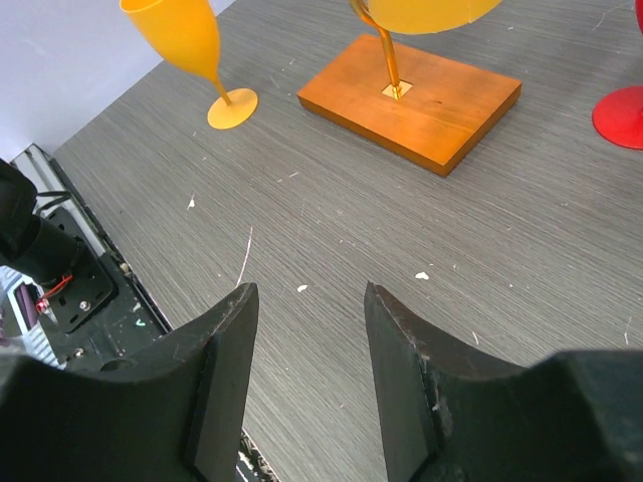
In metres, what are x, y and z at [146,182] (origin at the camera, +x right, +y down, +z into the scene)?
(-0.222, -0.083, 0.512)

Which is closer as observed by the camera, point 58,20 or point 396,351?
point 396,351

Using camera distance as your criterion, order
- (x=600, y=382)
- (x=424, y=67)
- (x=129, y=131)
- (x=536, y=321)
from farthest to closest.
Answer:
(x=129, y=131) > (x=424, y=67) > (x=536, y=321) > (x=600, y=382)

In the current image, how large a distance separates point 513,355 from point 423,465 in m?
0.243

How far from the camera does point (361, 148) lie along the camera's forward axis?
0.423 meters

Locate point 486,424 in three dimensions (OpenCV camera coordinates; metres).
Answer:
(0.022, 0.023, 0.050)

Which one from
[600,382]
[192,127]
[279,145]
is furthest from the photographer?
[192,127]

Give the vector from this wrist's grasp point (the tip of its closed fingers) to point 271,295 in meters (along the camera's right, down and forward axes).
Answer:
(-0.039, 0.029, 0.219)

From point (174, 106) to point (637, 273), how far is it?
578 mm

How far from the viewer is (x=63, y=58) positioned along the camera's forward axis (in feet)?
2.049

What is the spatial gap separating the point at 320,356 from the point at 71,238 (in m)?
0.340

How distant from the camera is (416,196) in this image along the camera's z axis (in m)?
0.371

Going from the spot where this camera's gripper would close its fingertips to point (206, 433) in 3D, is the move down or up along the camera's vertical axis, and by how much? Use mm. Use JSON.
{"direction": "down", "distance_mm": 22}

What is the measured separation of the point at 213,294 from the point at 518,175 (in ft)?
1.004

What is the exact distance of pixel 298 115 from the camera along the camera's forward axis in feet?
1.579

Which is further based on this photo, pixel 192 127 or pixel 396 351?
pixel 192 127

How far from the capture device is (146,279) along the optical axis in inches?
16.85

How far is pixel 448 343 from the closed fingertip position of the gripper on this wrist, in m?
0.069

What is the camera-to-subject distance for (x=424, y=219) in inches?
14.07

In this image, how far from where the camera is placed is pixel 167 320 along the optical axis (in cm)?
39.2

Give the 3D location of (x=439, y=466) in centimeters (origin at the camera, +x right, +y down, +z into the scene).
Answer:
(2.2, 3.9, 6.8)

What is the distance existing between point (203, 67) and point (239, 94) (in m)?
0.091

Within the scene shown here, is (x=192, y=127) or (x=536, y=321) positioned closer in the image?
(x=536, y=321)

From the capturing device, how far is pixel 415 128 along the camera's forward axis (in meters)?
0.387

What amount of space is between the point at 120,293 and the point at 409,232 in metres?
0.313

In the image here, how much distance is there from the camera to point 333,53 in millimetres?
521

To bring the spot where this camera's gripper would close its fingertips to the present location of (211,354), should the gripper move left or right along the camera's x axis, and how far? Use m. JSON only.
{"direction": "left", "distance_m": 0.021}
